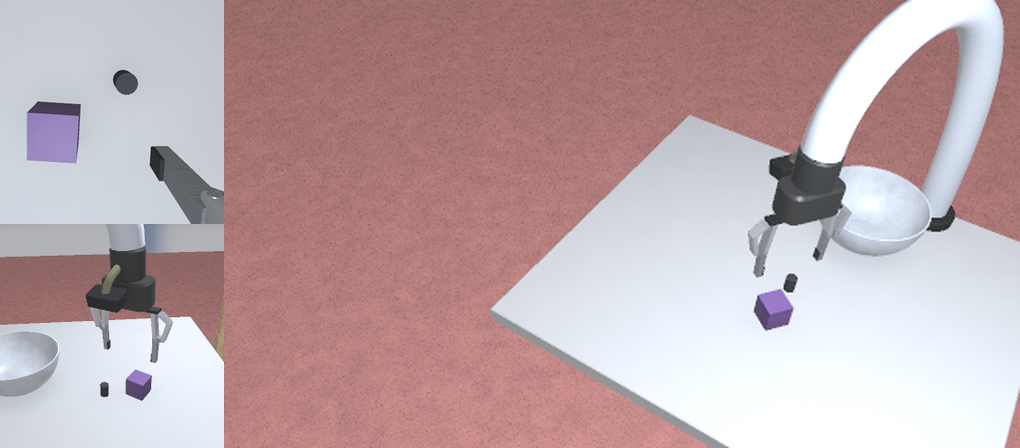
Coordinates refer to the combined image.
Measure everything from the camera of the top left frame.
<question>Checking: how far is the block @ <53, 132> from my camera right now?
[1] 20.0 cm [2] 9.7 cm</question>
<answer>1</answer>
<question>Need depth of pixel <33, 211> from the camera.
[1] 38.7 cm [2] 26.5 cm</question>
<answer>2</answer>
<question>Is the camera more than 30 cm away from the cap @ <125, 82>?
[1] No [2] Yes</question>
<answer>1</answer>
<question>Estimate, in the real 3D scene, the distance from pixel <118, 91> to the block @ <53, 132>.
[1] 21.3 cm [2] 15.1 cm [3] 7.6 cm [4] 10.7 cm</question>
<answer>3</answer>
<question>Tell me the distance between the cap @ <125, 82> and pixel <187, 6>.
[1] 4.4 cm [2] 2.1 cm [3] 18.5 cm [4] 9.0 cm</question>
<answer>4</answer>
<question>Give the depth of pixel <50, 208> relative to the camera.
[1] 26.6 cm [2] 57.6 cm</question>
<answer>1</answer>
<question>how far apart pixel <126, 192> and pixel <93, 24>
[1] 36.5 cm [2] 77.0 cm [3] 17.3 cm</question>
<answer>3</answer>
